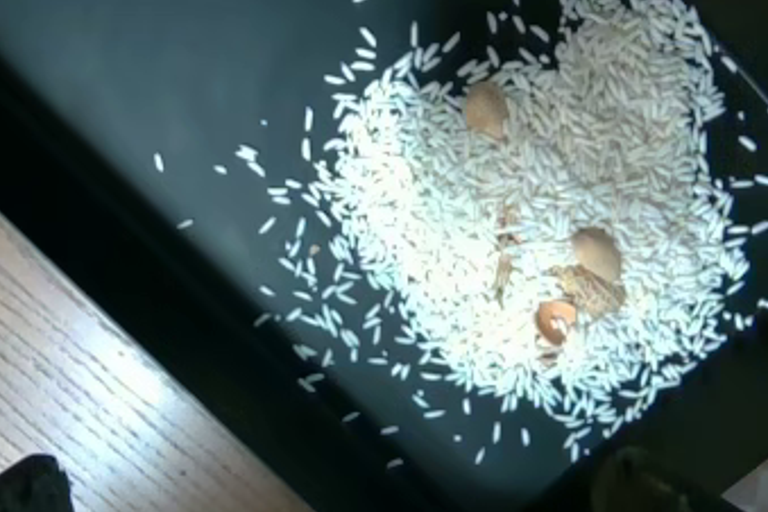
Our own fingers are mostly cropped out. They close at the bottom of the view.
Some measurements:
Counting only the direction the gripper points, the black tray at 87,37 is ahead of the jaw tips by 161 mm.
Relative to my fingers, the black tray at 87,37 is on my left.
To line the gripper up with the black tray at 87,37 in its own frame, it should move 74 mm left and 26 mm up.
